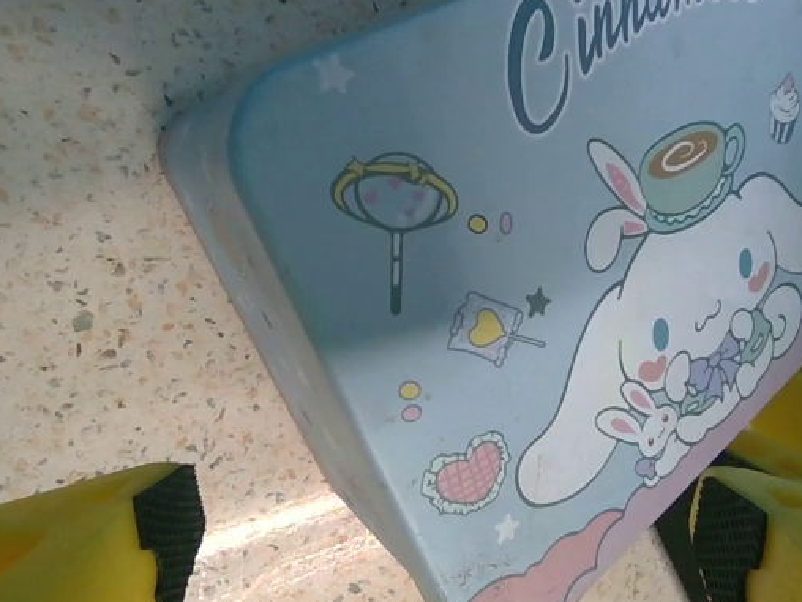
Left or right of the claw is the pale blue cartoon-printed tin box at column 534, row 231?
right
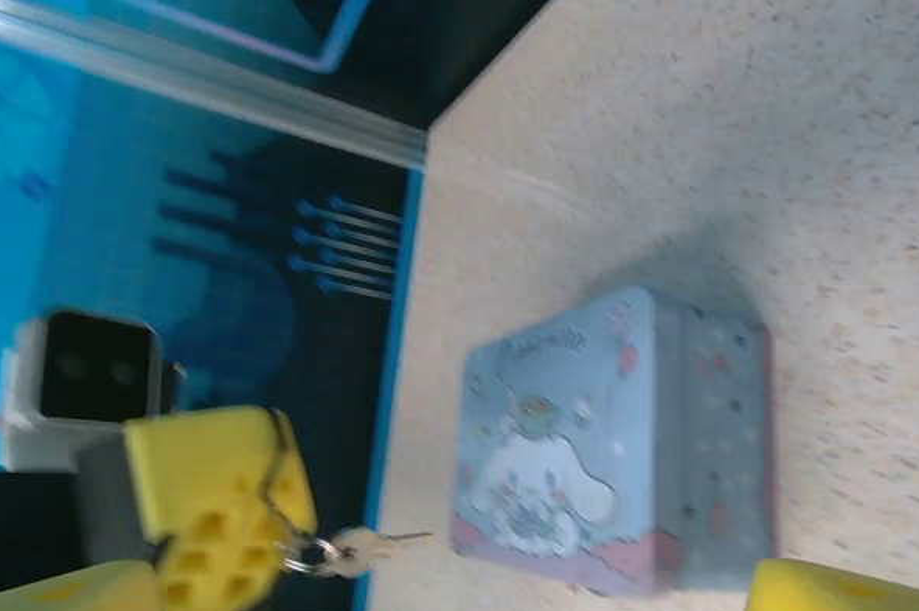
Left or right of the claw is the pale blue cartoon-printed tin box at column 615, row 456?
right
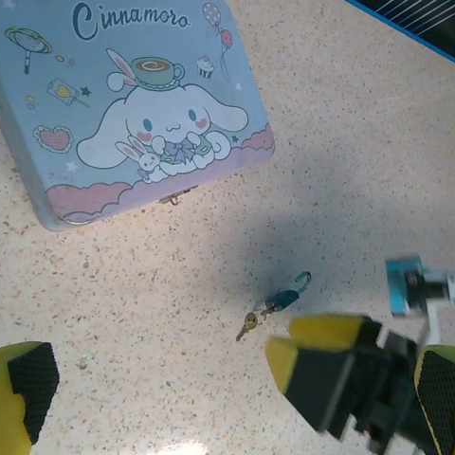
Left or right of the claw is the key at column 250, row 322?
right
